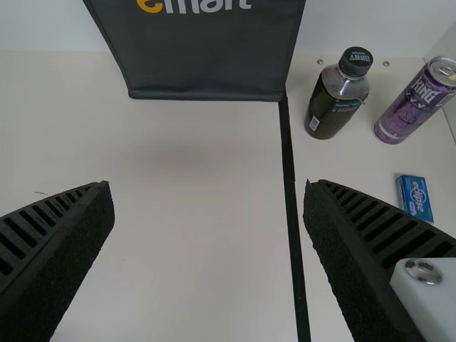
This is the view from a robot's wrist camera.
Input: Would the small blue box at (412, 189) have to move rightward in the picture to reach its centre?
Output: No
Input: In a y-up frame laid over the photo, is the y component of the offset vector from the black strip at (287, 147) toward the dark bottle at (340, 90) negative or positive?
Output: Positive
